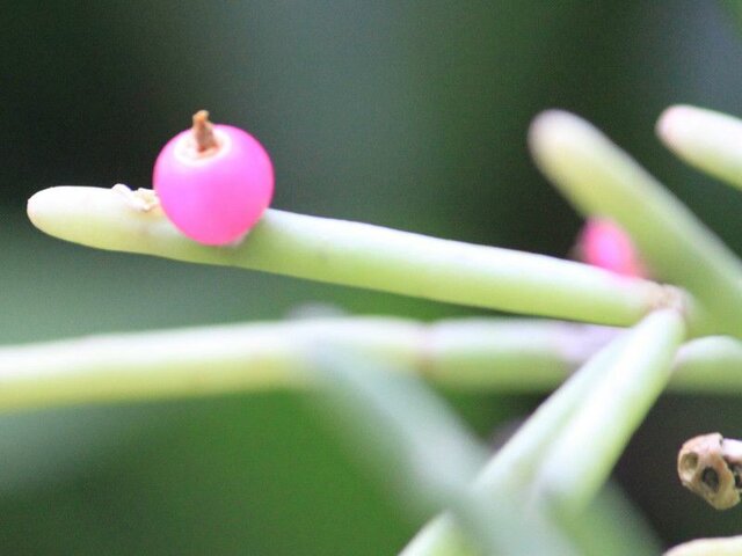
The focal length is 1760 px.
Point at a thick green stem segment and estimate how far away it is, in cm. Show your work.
Pixel: (357, 256)
Edge pixels: (28, 210), (663, 302)
Size in pixels = sqrt((663 - 28)**2 + (302 - 210)**2) = 642 px
Physical size ~ 3.3 cm
Distance from the camera = focal length * physical size / size in pixels = 1760 * 3.3 / 642 = 9.0 cm
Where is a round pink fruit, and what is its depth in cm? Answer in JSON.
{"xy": [213, 182], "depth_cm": 8.9}
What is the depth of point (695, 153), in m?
0.10
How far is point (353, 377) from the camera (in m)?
0.07
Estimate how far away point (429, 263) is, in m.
0.09
